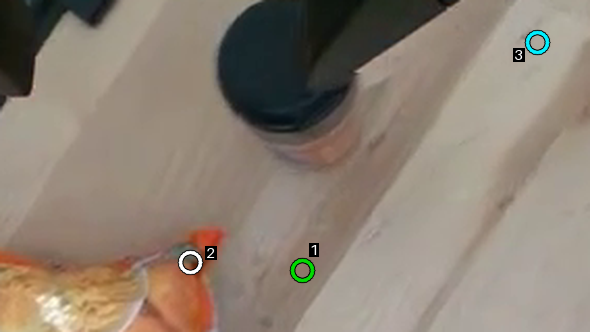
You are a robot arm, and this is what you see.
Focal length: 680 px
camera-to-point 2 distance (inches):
10.8
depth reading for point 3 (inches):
12.2
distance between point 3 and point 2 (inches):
7.1
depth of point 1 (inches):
12.1
